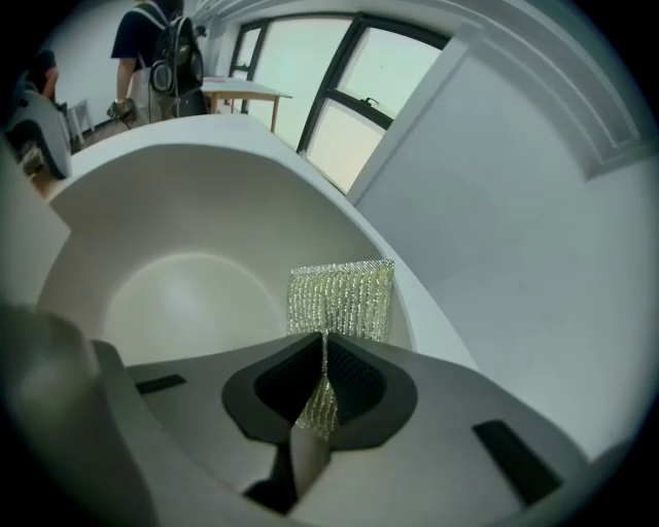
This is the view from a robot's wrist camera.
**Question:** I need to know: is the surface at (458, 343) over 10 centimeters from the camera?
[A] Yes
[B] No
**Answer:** [A]

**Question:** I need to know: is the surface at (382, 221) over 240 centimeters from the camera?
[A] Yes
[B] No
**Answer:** [B]

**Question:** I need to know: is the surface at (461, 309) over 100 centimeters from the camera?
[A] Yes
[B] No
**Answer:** [B]

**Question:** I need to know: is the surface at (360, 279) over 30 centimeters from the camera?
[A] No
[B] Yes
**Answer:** [A]

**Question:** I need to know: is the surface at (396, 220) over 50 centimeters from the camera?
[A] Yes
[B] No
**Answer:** [A]

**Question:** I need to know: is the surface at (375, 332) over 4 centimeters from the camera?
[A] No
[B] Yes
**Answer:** [B]

